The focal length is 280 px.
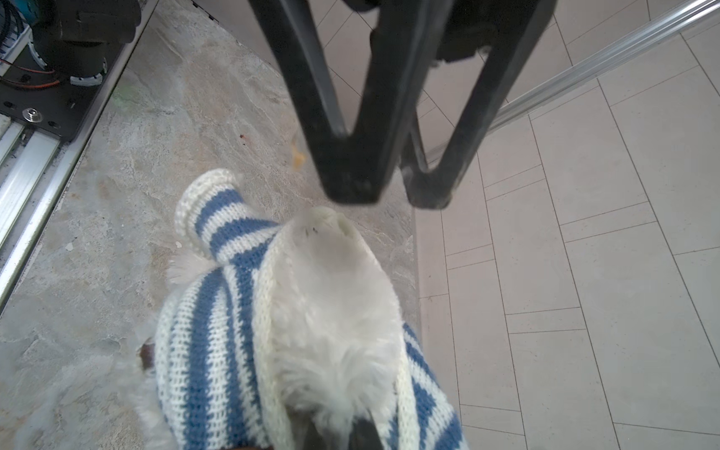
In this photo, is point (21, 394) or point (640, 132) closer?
point (21, 394)

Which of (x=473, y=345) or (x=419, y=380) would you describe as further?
(x=473, y=345)

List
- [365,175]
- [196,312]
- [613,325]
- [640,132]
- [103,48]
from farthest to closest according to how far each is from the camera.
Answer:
1. [640,132]
2. [613,325]
3. [103,48]
4. [196,312]
5. [365,175]

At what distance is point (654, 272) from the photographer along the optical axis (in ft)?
1.67

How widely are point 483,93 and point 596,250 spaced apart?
623 millimetres

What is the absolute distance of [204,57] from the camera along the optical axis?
19.34 inches

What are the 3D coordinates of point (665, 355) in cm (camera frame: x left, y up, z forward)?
(-46.7, -18.8, 46.8)

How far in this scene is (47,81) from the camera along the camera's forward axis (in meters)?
0.30

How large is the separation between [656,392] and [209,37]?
3.022ft

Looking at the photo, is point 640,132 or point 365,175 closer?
point 365,175

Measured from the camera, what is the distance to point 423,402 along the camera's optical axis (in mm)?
107

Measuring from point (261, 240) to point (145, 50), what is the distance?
0.50m

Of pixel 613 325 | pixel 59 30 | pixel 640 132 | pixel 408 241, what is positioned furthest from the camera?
pixel 408 241

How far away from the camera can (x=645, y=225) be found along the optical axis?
0.54 m

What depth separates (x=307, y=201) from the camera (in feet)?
1.86

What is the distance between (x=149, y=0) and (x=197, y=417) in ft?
2.01

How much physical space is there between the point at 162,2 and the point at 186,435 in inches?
24.73

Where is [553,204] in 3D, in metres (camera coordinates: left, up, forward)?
(-0.412, 0.038, 0.652)

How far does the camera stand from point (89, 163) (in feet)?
1.06

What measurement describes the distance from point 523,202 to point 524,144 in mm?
148

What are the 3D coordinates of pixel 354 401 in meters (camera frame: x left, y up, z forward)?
(0.002, -0.046, 0.075)

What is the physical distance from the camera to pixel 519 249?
2.179ft

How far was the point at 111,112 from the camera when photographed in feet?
1.17
